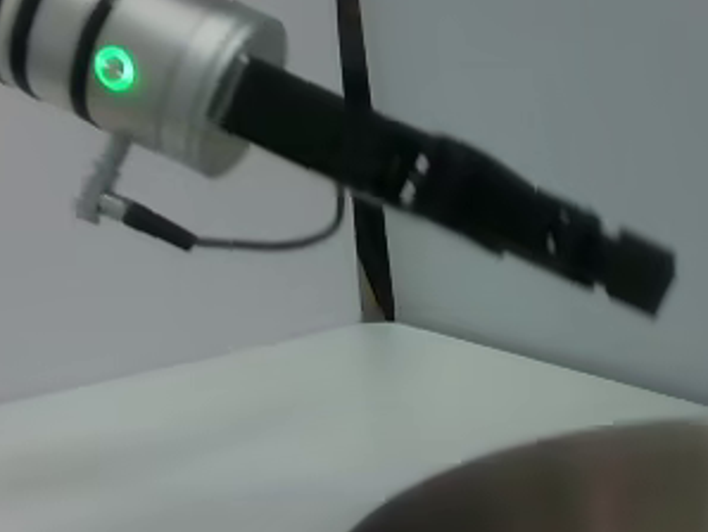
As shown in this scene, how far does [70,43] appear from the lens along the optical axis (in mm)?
493

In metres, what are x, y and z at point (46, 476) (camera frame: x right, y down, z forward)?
(-0.159, 0.109, 0.751)

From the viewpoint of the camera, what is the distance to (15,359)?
2.984ft

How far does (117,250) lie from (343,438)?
245mm

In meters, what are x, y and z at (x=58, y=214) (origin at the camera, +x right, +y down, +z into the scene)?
(-0.185, -0.032, 0.911)

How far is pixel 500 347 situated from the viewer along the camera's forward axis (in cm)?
93.0

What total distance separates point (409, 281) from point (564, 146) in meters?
0.226

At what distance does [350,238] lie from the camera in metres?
1.027

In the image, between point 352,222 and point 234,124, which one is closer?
point 234,124

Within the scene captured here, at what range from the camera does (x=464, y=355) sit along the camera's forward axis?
36.52 inches

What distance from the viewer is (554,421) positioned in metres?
0.760

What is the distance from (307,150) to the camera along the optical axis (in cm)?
49.0

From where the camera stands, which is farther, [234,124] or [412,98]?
[412,98]

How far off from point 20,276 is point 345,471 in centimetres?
29.6

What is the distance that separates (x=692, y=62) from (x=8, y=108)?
0.412m

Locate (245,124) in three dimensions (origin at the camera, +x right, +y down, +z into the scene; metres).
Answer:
(-0.037, -0.048, 0.491)

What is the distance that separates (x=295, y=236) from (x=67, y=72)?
1.666ft

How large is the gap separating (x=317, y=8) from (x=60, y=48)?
1.662ft

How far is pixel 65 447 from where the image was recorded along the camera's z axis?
31.43 inches

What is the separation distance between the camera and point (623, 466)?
416 millimetres
